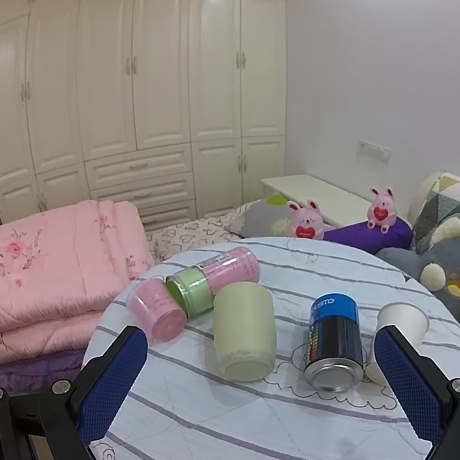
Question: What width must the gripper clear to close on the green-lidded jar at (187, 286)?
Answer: 5.0 cm

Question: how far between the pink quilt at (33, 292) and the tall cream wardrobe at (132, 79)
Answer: 149.2 cm

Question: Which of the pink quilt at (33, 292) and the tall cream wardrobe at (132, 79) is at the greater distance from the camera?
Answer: the tall cream wardrobe

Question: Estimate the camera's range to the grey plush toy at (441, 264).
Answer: 73.6 cm

